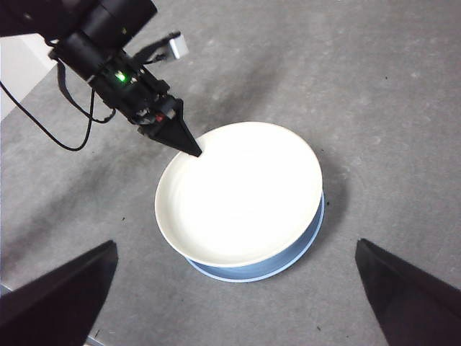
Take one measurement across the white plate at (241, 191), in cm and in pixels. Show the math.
True size ≈ 19.3 cm
Edge pixels: (172, 245), (307, 144)
Apparent size = √((307 - 172)² + (245 - 144)²) = 169 px
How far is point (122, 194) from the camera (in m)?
0.519
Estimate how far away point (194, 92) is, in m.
0.622
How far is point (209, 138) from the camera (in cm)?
44.2
